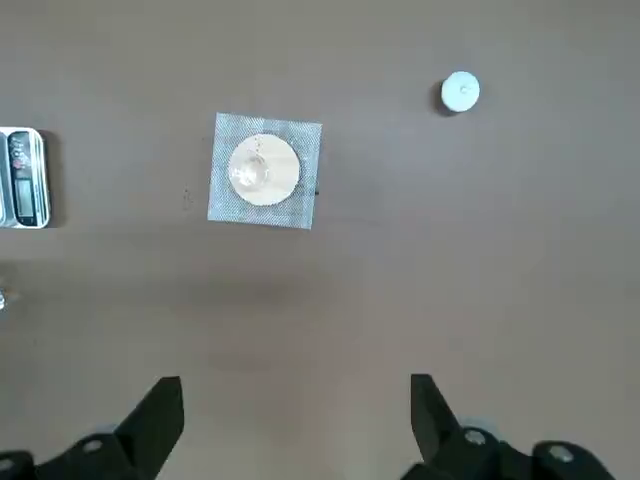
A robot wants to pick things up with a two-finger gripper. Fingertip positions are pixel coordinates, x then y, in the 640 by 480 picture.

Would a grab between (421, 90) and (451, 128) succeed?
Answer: No

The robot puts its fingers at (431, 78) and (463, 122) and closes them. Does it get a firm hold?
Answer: Yes

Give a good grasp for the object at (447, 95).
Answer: [[441, 74], [467, 117]]

